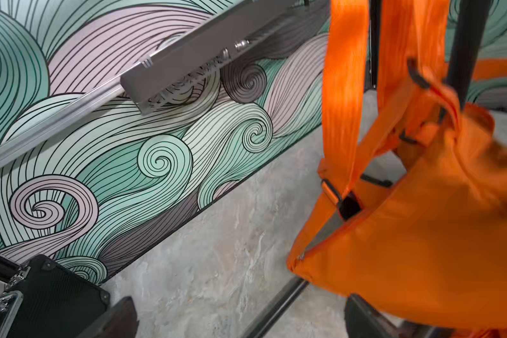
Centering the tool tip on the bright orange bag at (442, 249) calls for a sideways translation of 20.4 centimetres right.
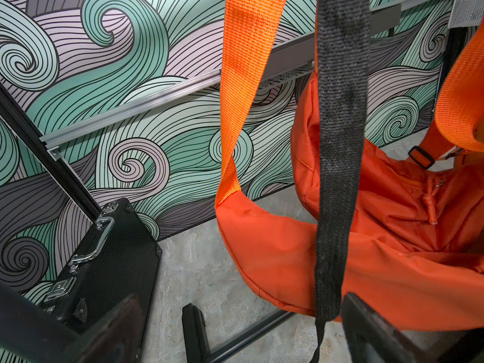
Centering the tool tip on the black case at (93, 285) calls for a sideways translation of 24.7 centimetres left.
